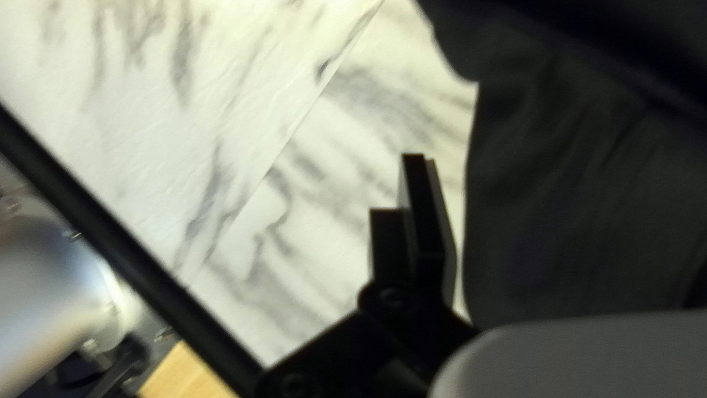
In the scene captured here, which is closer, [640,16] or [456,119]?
[640,16]

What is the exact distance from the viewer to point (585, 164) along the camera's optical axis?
0.22 meters

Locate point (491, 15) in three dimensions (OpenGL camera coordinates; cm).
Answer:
(4.5, 6.0, -20.6)

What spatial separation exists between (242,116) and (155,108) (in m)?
0.06

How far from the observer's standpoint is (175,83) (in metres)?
0.30

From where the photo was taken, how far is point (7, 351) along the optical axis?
14.41 inches

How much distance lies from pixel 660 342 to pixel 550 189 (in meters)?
0.16

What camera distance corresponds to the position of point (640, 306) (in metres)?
0.23

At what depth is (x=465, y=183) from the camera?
0.801 ft

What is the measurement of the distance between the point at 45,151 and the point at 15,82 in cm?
4.4

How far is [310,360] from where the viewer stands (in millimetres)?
98

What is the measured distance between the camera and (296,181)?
11.38 inches

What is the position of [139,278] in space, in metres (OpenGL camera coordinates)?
(-0.127, -0.047, -0.376)

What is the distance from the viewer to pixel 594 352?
0.07m

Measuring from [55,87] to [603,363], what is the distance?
13.60 inches

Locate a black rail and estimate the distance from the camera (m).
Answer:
[18, 140], 0.377 m

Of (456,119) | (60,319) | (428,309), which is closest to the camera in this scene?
(428,309)

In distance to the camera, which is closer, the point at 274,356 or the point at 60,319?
the point at 274,356
